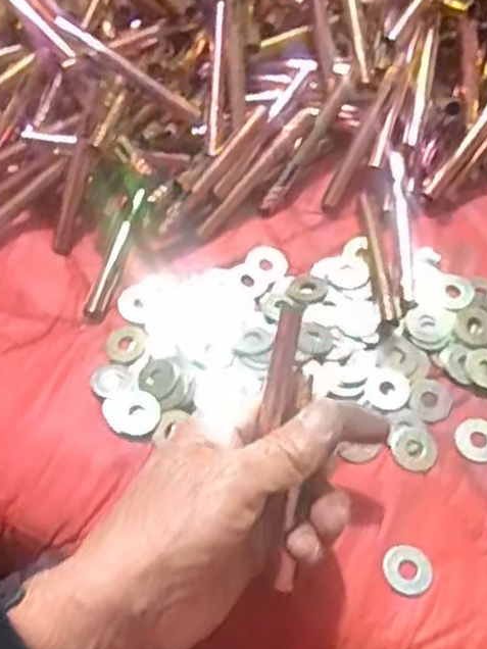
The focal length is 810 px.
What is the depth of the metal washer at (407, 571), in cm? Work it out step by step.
Endpoints: (407, 544), (407, 597)
Real size ~ 2.4 cm
Size in the image = 597 - 544 = 53 px
Depth = focal length * real size / size in the image = 810 * 2.4 / 53 = 36.7 cm
